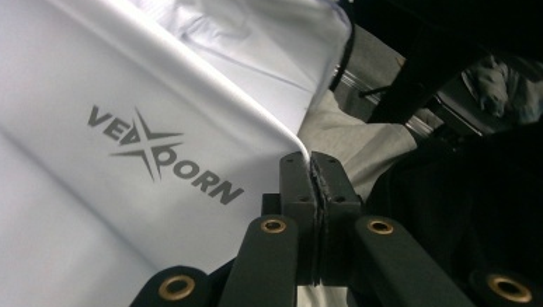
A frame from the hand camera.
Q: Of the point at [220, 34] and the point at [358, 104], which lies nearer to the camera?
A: The point at [220, 34] sits closer.
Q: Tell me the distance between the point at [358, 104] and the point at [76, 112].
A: Best guess: 139.6 cm.
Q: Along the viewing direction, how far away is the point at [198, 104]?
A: About 13.9 cm.
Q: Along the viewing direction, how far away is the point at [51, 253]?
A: 13.7 cm, roughly.
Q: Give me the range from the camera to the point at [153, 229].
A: That's 14.2 cm.
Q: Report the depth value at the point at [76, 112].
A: 14.1 cm from the camera.
